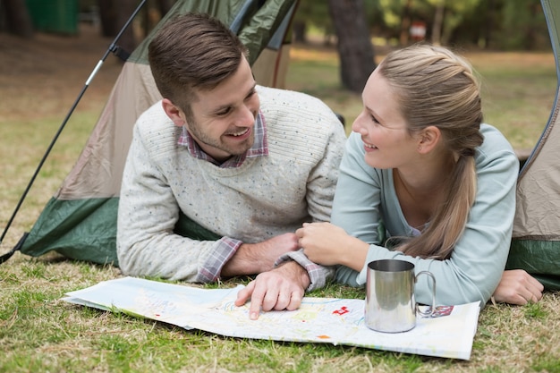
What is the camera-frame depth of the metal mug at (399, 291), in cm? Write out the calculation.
Opposite edges: (399, 259), (399, 333)
Real span parallel to the image plane ≈ 18.7 cm
Apparent span = 333 - 259 = 74 px
Focal length ≈ 670 px
Depth = focal length * real span / apparent span = 670 * 18.7 / 74 = 169.3 cm
